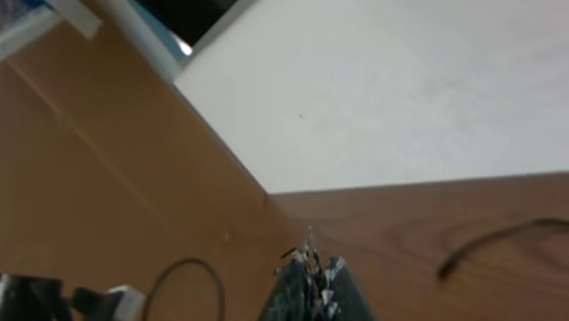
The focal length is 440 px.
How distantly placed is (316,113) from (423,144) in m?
0.193

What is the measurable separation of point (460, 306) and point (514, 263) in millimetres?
66

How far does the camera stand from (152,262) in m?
0.941

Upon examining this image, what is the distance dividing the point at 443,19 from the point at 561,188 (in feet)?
0.712

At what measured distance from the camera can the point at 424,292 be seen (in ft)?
1.524

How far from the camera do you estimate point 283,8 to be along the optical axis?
588 mm

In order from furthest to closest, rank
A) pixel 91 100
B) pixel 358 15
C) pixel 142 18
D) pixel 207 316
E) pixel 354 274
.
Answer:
1. pixel 142 18
2. pixel 91 100
3. pixel 207 316
4. pixel 354 274
5. pixel 358 15

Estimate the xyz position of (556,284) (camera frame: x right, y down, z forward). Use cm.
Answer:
(23.3, 10.6, 36.4)

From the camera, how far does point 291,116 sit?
0.758 m

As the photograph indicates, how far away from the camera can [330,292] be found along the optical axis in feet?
0.253

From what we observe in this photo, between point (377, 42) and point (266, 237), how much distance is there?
48.2 cm

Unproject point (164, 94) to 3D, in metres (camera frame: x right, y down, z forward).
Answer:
(-0.269, -0.149, 0.990)

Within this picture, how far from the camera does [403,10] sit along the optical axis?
0.458 m

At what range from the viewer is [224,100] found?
0.893m

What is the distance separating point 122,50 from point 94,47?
0.185 feet

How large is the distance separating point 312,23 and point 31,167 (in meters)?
0.620

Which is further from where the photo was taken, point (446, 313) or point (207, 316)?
point (207, 316)

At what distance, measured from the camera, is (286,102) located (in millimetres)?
744

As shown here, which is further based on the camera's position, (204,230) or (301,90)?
(204,230)

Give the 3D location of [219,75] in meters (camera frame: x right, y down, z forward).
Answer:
(-0.124, -0.164, 0.841)

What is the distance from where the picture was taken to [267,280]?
0.726 metres

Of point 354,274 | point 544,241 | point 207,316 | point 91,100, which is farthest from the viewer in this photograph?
point 91,100

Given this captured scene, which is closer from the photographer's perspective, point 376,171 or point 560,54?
point 560,54
